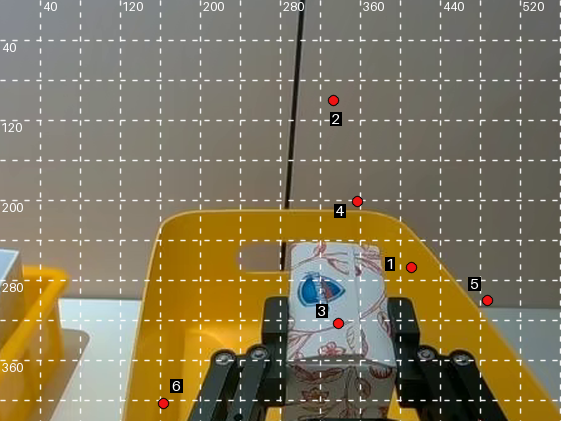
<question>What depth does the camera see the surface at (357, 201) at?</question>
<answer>Somewhere near 45.6 cm.</answer>
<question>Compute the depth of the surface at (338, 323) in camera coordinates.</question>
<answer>15.6 cm.</answer>
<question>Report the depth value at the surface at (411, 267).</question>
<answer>It's about 38.6 cm away.</answer>
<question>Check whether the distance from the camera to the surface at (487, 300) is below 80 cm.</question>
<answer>Yep.</answer>
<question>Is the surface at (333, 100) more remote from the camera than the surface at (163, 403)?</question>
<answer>Yep.</answer>
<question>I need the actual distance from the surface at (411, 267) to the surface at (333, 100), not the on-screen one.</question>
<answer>Best guess: 15.3 cm.</answer>
